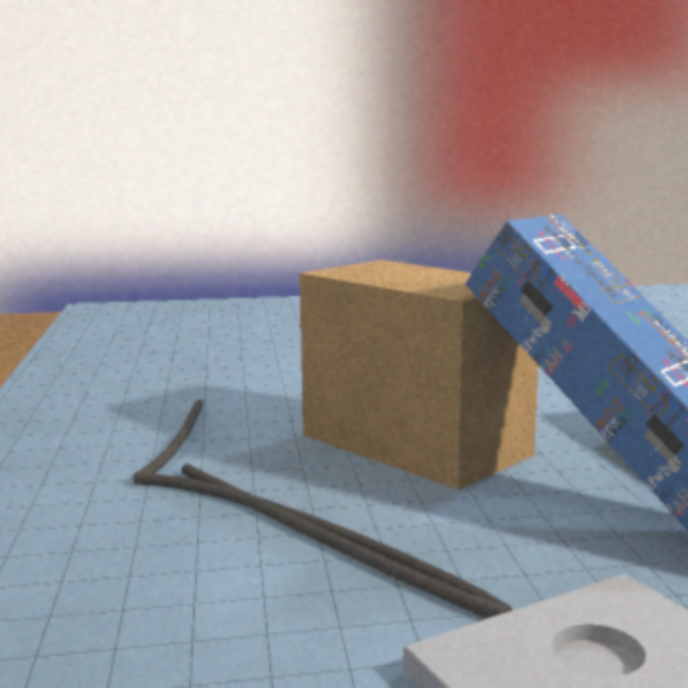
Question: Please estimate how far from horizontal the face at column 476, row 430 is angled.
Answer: 90°

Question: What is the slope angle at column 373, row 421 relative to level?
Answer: 90°

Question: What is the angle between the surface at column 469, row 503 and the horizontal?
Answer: 0°

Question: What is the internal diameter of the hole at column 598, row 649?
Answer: 27 mm

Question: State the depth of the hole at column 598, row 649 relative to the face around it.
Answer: 6 mm

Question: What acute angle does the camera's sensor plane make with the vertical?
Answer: 14°

